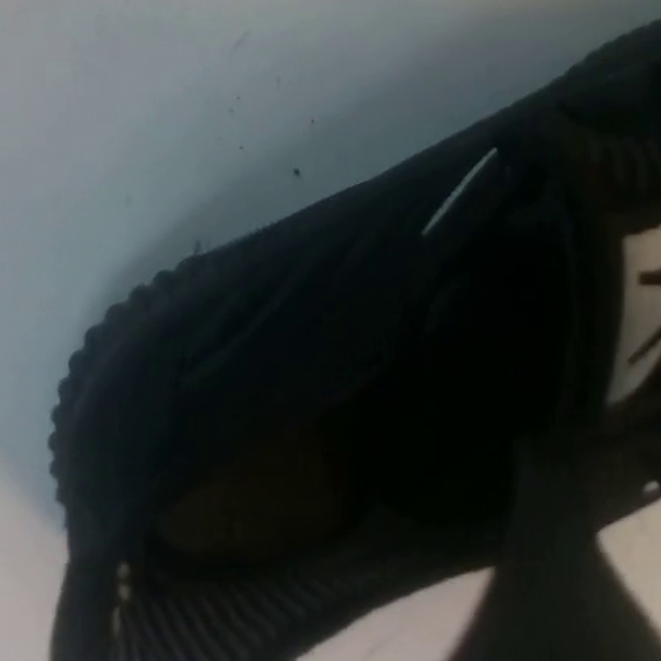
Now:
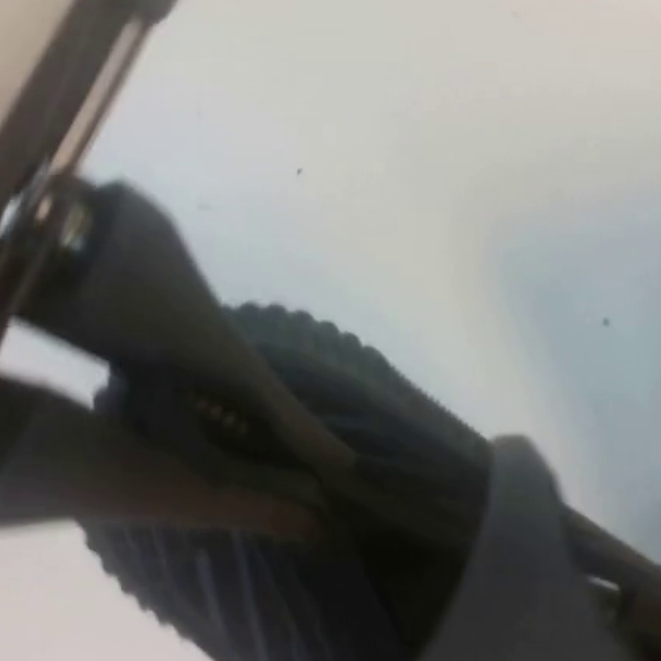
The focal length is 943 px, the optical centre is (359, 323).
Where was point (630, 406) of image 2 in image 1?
out of view
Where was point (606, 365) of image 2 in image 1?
out of view
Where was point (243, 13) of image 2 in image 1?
out of view
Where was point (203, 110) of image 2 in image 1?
out of view
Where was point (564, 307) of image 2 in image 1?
out of view
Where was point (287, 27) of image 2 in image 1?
out of view
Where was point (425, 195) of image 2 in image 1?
out of view
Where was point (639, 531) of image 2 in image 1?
out of view
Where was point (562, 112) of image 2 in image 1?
out of view
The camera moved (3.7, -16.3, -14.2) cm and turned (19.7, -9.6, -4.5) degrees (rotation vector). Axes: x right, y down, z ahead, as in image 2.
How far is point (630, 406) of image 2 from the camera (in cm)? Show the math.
Match in image 1: out of view, so can't triangulate
Depth by eye ≈ 43.5 cm
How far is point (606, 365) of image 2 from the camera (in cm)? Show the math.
Match in image 1: out of view, so can't triangulate
Depth by eye ≈ 44.3 cm
